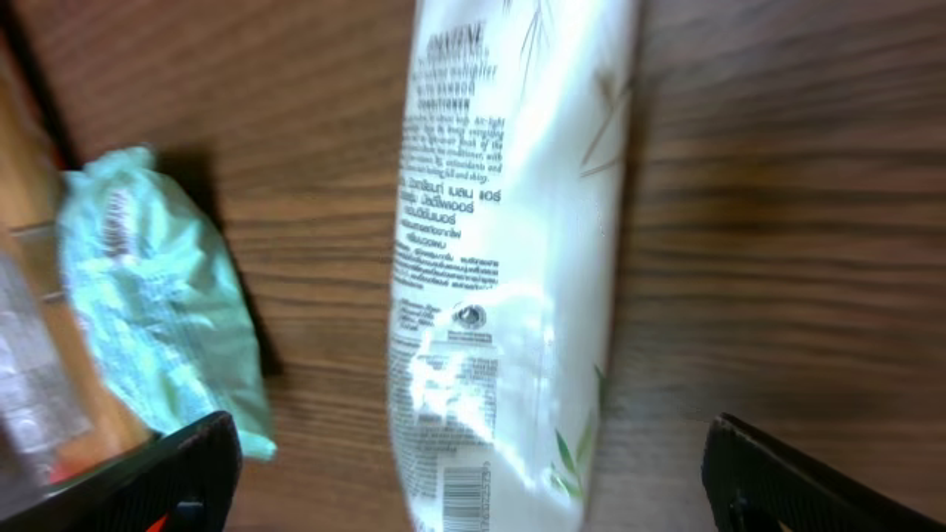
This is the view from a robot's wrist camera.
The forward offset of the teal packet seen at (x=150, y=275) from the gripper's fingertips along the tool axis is 3.5 in.
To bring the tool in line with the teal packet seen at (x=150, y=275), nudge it left.
